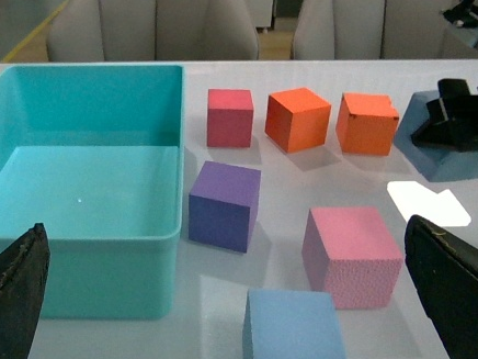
need to line up on the paler blue block seen at 293,341, how much each way
Reply in plain English. Adjust 2.7 inches right and 7.5 inches down.
Would the gripper still be short of the paler blue block seen at 293,341 after advancing 1.7 inches in the direction it points? (yes/no) yes
